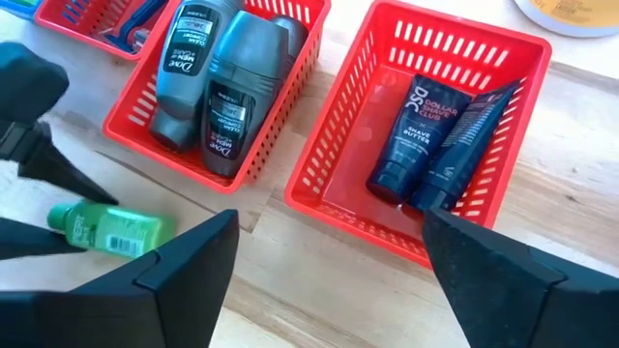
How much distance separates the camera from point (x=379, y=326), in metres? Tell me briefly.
Measured from the camera, point (x=379, y=326) is 0.218m away.
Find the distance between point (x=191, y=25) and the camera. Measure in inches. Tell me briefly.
The range from the camera to point (x=191, y=25) is 8.4in.
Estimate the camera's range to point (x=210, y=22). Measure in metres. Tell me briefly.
The range from the camera to point (x=210, y=22) is 0.214m.
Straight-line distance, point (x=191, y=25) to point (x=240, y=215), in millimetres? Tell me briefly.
A straight line from point (x=191, y=25) to point (x=240, y=215) would be 140mm long.
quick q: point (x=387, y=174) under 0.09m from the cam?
no
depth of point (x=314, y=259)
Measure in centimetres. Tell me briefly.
The z-distance from the camera to point (x=314, y=259) is 23.4cm.
